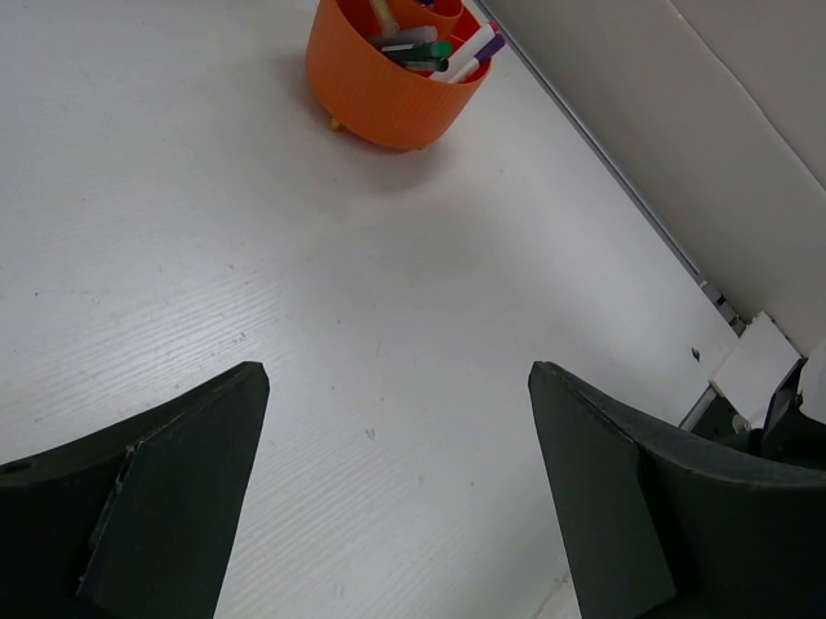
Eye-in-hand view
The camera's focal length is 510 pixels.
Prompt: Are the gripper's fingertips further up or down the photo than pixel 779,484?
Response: Up.

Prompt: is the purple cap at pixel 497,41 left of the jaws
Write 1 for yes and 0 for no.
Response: 0

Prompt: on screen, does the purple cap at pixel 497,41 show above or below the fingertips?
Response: Above.

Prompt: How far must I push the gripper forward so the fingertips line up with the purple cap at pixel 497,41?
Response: About 14.8 inches.

